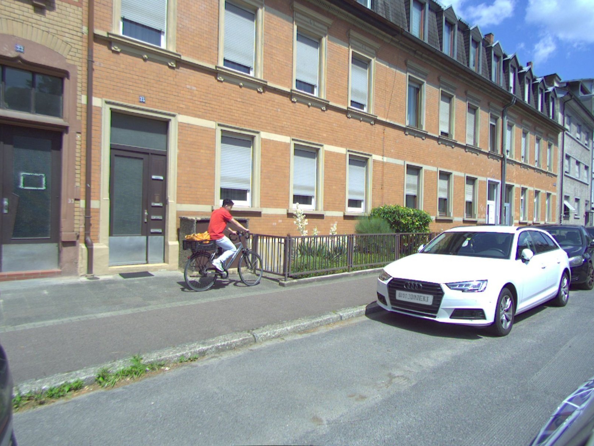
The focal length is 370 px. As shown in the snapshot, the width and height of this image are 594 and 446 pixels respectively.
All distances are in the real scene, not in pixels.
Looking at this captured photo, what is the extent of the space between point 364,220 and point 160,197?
598 cm

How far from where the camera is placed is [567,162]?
91.7 feet

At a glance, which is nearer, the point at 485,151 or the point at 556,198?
the point at 485,151

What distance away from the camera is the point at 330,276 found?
335 inches

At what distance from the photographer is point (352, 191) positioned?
1242cm

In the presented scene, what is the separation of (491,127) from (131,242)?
19033 mm

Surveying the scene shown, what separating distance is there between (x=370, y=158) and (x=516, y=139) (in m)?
12.8

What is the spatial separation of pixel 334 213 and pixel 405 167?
162 inches

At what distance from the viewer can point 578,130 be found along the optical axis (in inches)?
1188

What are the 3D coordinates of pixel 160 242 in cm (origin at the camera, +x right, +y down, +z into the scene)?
(-309, 42, 819)

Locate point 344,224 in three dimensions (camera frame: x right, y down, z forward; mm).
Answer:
(1526, 44, 11964)

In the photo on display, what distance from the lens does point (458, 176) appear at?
657 inches

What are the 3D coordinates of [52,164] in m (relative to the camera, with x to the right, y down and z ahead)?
(-4.68, -1.08, 6.80)

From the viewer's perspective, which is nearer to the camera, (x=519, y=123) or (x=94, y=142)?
(x=94, y=142)

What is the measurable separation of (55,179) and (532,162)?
24.4 metres

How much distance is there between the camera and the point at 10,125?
6.33 meters

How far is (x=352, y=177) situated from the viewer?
12.4 m

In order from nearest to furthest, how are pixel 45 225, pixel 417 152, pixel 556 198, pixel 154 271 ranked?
pixel 45 225
pixel 154 271
pixel 417 152
pixel 556 198

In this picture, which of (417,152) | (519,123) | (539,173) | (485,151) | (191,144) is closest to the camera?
(191,144)

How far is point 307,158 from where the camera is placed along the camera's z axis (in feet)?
36.4

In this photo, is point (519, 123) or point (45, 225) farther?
point (519, 123)

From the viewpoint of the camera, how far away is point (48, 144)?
6755mm

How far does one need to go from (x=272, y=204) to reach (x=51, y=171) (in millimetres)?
5169
